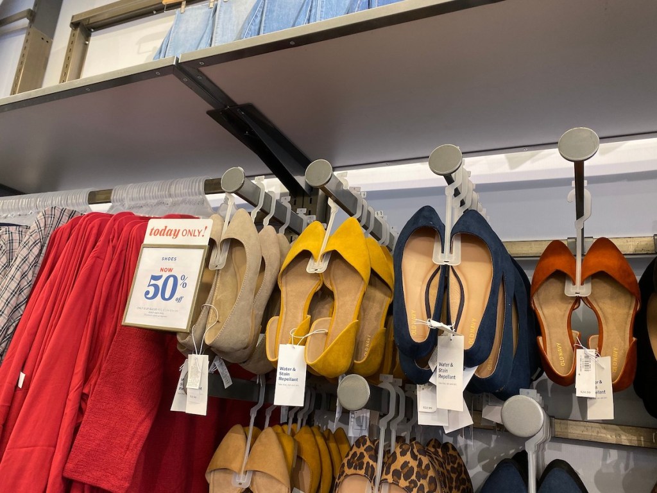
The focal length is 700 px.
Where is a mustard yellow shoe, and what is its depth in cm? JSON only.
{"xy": [348, 302], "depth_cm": 107.4}
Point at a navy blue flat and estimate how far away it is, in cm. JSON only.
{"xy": [476, 285], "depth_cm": 100.5}
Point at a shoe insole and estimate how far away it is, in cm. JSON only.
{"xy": [470, 286], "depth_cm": 100.9}
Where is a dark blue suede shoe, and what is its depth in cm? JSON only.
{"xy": [418, 285], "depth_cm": 103.1}
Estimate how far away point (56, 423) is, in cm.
114.0
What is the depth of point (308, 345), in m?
1.040
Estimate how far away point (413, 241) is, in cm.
105.9
